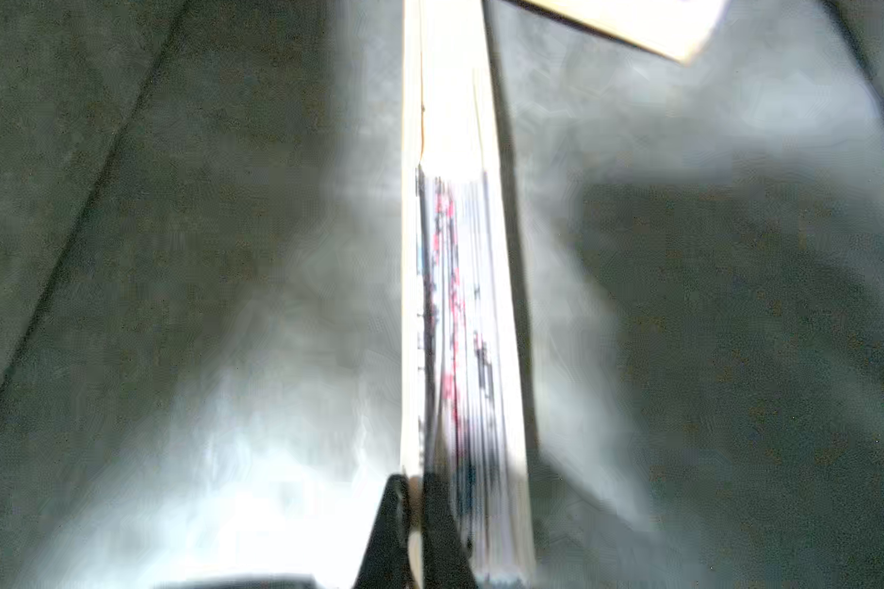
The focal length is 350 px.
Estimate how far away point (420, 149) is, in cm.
12.4
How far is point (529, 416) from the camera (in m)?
0.11
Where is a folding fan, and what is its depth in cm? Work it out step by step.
Pixel: (463, 317)
Edges: (402, 281), (509, 273)
Size in pixels = √((509 - 402)² + (281 - 273)²) = 107 px
Actual size ≈ 3.5 cm
Distance from the camera = focal length · actual size / size in pixels = 350 · 3.5 / 107 = 11.4 cm
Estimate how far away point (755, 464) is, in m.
0.10
